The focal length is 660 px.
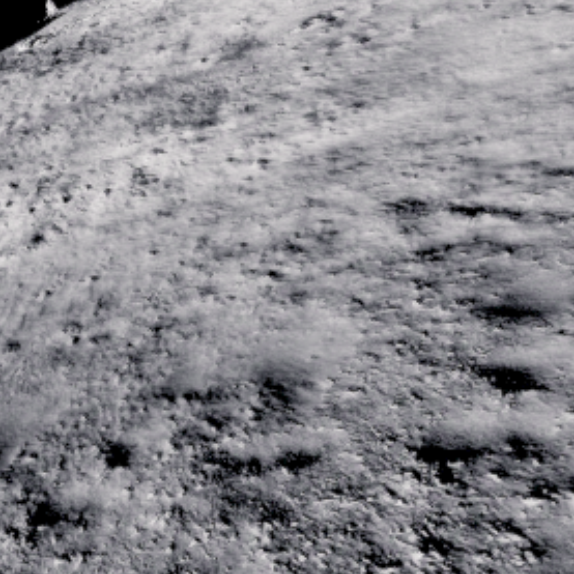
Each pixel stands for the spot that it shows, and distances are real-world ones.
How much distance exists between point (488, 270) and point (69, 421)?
17.9 ft

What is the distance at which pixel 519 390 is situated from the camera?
575cm

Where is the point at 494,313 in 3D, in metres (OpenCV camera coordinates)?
(2.09, 0.33, 7.03)

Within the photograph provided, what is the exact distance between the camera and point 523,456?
500 cm

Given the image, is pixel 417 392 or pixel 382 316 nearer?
pixel 417 392

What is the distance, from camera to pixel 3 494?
716 cm

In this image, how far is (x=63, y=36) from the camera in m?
56.0

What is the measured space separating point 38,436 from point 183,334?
8.20 feet

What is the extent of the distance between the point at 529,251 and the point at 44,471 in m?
6.14

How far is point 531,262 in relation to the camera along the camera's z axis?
25.4 ft

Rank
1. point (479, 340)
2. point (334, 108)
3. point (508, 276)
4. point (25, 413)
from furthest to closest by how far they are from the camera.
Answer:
1. point (334, 108)
2. point (25, 413)
3. point (508, 276)
4. point (479, 340)

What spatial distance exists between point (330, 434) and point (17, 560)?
329 centimetres

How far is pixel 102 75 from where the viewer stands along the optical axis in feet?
111

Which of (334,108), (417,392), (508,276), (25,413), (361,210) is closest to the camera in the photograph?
(417,392)

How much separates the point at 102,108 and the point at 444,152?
1968 centimetres

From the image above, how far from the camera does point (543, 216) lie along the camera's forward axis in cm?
869

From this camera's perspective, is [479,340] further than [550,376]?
Yes

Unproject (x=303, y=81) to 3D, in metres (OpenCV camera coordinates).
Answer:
(0.35, -5.43, 19.47)

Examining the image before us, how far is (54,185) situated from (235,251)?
12328mm

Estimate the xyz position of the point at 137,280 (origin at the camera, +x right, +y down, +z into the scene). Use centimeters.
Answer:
(-281, -6, 1234)

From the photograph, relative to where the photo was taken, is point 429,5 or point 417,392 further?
point 429,5

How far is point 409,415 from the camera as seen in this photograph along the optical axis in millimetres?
5951

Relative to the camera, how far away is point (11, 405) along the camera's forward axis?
945cm
